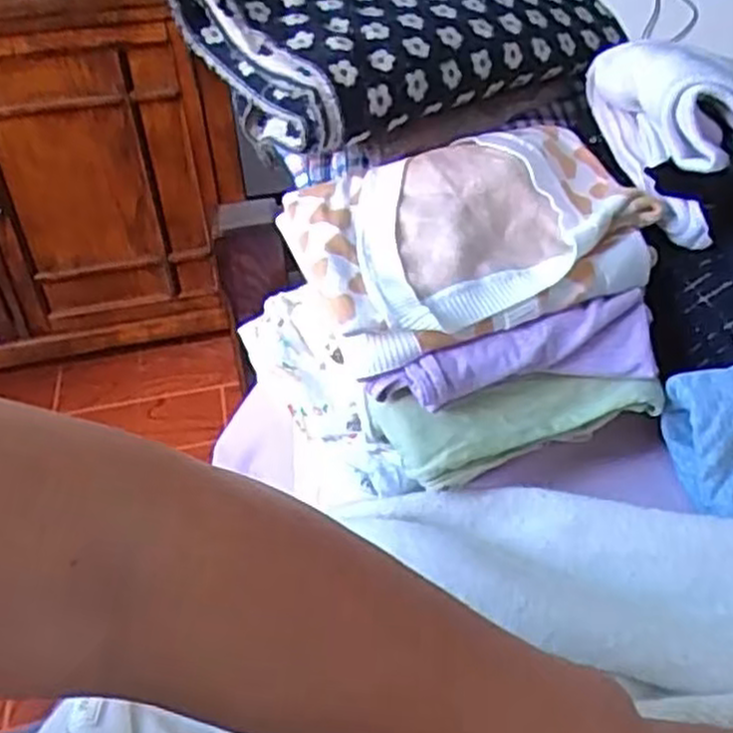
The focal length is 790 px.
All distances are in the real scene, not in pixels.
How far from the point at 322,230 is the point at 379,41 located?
0.143 m

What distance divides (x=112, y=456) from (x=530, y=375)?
314 millimetres

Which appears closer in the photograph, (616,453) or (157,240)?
(616,453)

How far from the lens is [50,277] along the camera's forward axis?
1465 mm

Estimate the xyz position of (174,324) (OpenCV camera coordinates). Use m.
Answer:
(-0.371, -0.085, 1.539)

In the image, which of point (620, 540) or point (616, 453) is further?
point (616, 453)

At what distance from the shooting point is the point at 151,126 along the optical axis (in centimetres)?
137.4

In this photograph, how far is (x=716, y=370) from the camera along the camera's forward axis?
0.508 m

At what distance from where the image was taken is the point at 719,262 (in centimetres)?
53.9

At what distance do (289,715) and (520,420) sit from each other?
0.871ft

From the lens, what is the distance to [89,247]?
1.437 meters

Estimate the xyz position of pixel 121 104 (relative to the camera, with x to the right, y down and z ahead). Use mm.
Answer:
(-415, -445, 1315)

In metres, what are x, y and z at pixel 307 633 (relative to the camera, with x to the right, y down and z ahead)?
(-0.020, 0.090, 0.277)

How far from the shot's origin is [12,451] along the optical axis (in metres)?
0.244

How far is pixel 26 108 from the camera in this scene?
4.235ft

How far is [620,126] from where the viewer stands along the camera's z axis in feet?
1.978

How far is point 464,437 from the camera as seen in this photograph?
0.497m

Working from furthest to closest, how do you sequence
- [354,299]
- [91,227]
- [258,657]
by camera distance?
[91,227] → [354,299] → [258,657]

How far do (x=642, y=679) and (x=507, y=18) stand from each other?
0.462 metres

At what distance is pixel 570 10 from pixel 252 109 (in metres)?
0.291

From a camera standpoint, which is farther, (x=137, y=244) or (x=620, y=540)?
(x=137, y=244)

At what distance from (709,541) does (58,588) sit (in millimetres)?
368

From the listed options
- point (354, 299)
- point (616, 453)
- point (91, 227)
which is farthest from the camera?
point (91, 227)
